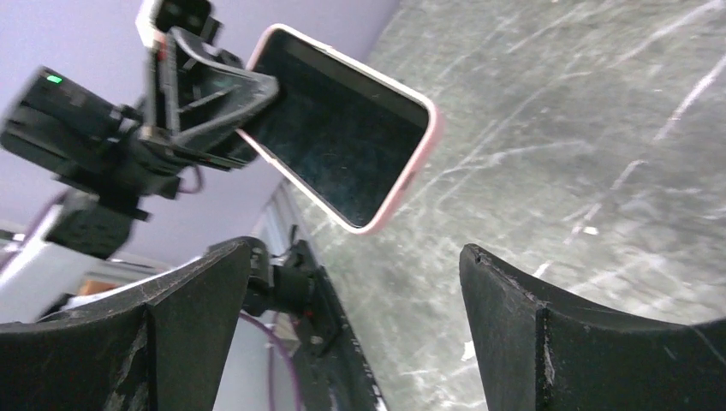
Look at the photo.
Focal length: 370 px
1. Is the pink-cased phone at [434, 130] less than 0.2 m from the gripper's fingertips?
yes
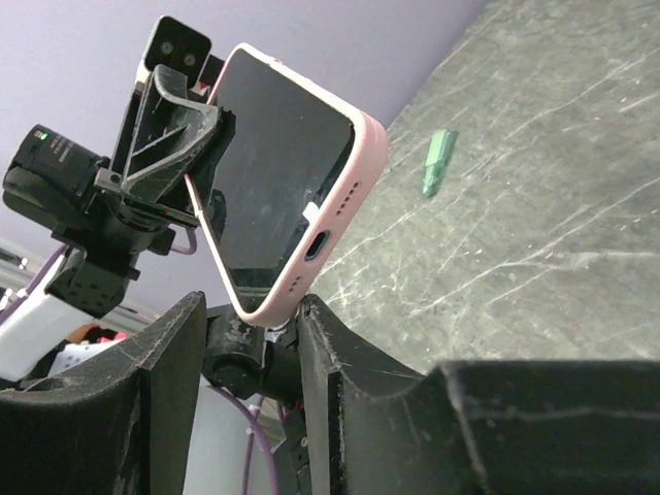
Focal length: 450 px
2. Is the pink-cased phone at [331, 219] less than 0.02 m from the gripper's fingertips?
no
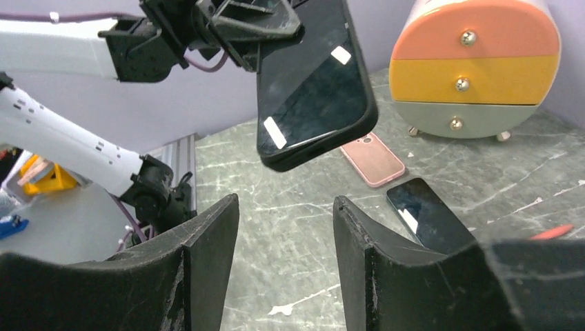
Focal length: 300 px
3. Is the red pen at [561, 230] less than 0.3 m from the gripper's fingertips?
no
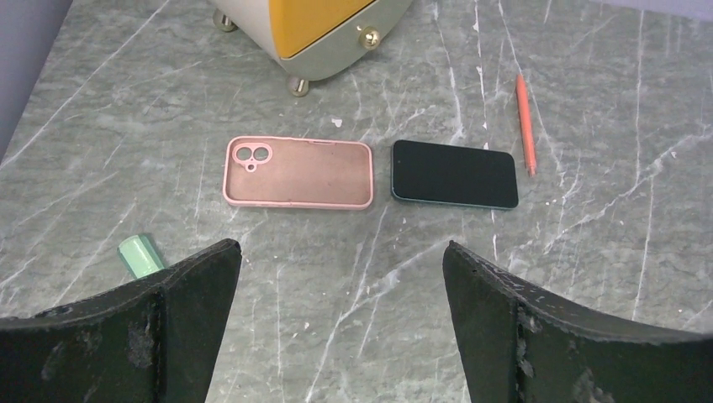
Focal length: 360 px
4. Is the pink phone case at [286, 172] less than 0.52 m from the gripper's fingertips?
yes
